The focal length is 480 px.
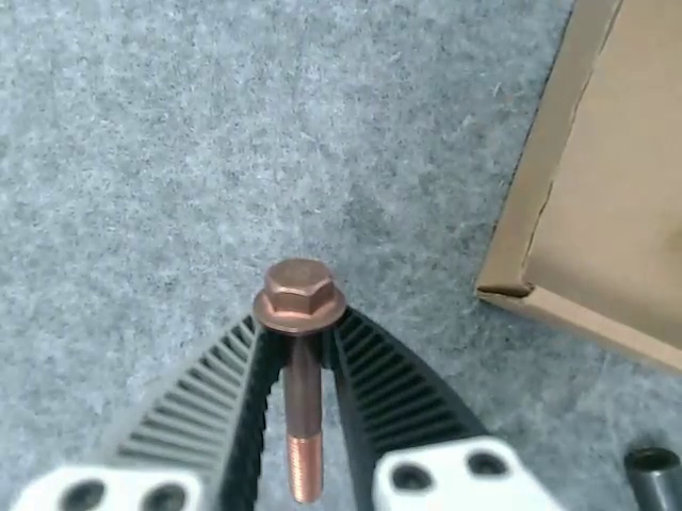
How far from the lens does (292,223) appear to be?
177 millimetres

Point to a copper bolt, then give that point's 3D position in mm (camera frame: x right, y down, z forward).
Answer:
(301, 352), at (-8, 24, 115)

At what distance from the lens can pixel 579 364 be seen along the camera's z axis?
18.3cm

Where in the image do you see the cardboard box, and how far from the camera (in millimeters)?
(597, 213), 186 millimeters

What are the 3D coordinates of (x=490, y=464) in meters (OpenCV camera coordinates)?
(0.025, 0.033, 0.076)

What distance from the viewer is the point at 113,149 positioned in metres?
0.172

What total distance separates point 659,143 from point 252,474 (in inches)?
7.58

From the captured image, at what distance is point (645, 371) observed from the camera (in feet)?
0.605

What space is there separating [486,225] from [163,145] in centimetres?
12.2

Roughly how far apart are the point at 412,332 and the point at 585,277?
0.231ft

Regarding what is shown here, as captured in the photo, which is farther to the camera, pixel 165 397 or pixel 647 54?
pixel 647 54

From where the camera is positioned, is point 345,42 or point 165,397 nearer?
point 165,397

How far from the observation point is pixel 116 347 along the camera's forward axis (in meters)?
0.169

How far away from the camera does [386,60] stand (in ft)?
0.598

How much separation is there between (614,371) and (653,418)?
25 millimetres

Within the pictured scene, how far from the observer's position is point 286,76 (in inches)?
7.02

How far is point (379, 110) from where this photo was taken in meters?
0.181

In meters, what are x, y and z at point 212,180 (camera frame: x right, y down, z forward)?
(-0.043, -0.026, 0.175)
